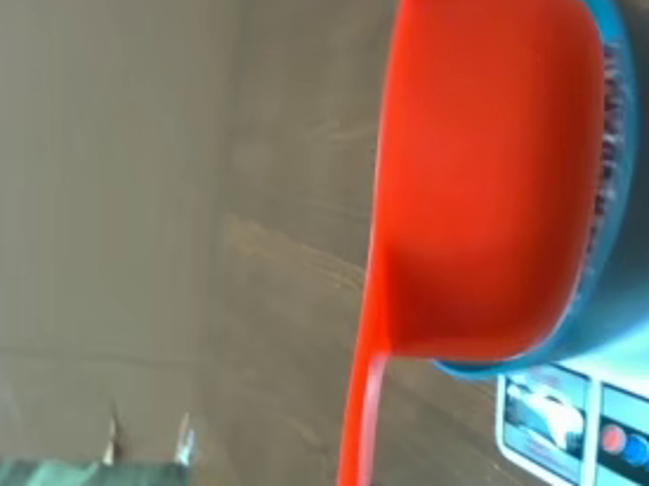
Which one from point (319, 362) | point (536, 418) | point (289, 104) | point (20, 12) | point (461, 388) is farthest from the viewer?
point (20, 12)

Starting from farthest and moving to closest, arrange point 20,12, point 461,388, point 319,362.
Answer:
point 20,12 → point 319,362 → point 461,388

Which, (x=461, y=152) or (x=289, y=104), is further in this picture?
(x=289, y=104)

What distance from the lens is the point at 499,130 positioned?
0.100 m

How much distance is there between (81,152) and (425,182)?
0.937 meters

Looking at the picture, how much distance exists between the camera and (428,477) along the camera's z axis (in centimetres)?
50.3

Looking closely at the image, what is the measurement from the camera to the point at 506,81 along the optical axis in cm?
10.2

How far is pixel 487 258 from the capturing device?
0.326 ft

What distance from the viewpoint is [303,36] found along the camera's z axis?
841 millimetres

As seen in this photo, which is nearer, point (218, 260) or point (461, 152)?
point (461, 152)

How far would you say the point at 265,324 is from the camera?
2.776 feet

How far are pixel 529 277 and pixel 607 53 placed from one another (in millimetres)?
162

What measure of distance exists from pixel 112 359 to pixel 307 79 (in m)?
0.478

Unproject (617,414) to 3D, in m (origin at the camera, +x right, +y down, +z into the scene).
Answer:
(0.130, 0.076, 0.327)

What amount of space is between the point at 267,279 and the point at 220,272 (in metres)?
0.194

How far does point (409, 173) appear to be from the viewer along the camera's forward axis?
10.0cm

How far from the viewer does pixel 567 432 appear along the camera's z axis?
0.358 metres

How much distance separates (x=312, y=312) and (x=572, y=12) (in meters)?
0.627

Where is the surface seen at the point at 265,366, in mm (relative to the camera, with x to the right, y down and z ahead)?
(-62, 135, 830)

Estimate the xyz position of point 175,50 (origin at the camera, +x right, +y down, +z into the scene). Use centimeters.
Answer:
(-18.6, -24.1, 100.6)

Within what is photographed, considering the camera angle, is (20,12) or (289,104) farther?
(20,12)

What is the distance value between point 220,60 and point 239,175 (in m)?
0.159

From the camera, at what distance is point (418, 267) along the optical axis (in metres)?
0.100
